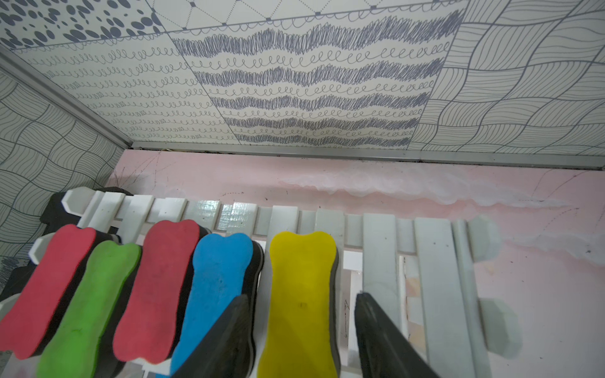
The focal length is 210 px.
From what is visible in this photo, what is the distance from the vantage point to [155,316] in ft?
0.38

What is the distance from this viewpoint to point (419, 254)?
4.85 inches

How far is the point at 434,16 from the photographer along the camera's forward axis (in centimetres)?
25.5

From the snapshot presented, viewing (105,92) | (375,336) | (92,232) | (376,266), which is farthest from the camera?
(105,92)

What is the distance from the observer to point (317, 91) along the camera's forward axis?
1.242 feet

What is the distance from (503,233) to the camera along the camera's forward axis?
0.36 m

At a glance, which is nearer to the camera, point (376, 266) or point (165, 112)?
point (376, 266)

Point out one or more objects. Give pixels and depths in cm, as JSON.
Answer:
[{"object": "shelf", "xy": [229, 213], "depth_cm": 15.8}, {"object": "yellow eraser", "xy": [301, 261], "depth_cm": 11.3}]

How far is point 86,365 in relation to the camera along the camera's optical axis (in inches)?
4.32

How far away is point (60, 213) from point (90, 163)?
0.16 m

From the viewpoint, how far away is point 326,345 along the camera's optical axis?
3.69 inches

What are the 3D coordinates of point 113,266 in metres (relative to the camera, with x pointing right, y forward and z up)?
(-0.115, 0.131, -0.047)

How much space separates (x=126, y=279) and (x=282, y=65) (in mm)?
331

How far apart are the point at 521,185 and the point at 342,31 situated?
1.359 feet

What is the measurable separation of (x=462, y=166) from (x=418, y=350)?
36.5 cm

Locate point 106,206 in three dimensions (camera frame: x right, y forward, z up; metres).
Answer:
(-0.164, 0.180, -0.017)

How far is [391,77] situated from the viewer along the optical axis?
33.1 centimetres

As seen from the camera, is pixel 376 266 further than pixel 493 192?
No
